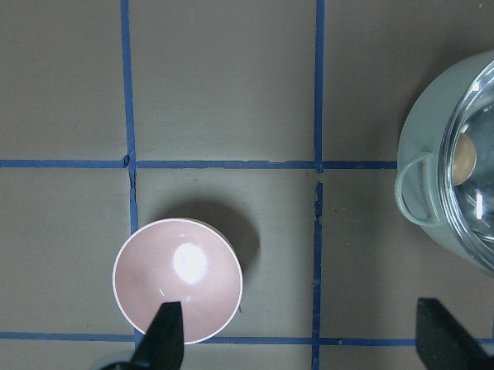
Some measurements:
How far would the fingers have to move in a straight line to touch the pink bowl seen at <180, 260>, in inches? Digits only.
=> 14.4
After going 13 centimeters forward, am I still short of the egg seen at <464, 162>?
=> yes
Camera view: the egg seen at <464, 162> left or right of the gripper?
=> right
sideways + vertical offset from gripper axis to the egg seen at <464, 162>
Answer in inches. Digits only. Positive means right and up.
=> (7.7, 1.6)
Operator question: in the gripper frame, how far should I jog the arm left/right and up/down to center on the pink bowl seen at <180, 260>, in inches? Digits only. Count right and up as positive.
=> (-5.0, -3.7)
